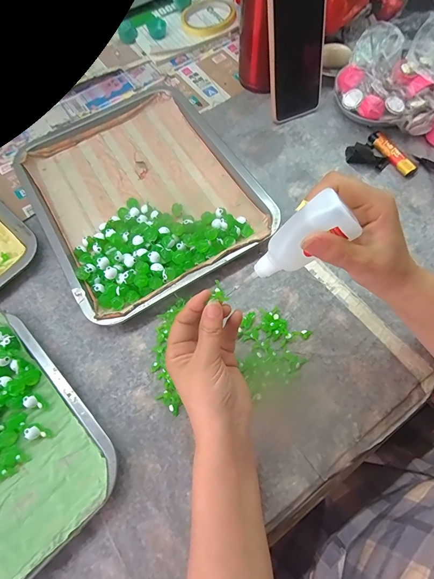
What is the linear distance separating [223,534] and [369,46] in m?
0.598

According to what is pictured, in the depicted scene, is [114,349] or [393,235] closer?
[393,235]

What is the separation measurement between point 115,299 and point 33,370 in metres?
0.113

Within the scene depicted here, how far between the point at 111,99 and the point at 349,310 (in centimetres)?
47.3

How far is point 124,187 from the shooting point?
1.467 ft

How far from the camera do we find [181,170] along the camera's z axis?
45.4 cm

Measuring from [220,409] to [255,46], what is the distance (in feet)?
1.594

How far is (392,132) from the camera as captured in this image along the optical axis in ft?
1.511

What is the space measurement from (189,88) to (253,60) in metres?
0.107

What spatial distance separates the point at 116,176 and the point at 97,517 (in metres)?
0.403

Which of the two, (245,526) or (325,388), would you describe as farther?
(325,388)

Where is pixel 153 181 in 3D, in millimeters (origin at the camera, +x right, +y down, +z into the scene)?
(-89, -151, 450)

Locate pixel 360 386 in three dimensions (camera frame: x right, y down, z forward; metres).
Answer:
(0.149, 0.101, 0.336)

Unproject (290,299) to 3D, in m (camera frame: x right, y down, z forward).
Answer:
(0.087, 0.012, 0.380)

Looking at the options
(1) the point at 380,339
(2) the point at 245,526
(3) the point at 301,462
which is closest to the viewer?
(2) the point at 245,526

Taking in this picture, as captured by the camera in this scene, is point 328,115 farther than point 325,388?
Yes

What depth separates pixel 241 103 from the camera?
503mm

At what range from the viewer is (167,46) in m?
0.547

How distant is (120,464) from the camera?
0.316 meters

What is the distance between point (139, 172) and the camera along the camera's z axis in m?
0.456

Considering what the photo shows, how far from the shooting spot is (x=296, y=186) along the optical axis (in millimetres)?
440

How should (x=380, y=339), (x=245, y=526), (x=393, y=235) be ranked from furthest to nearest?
(x=380, y=339), (x=245, y=526), (x=393, y=235)

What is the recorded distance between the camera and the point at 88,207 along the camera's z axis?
0.436m
